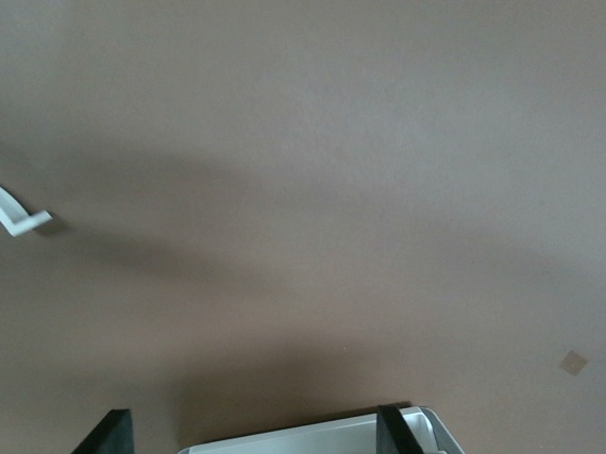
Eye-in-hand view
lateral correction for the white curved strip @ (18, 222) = left
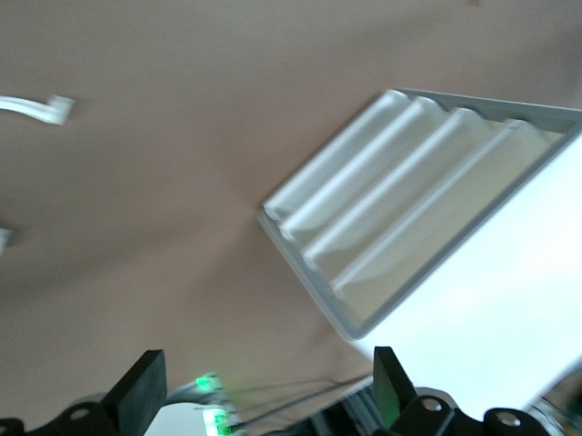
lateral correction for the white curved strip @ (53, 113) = left
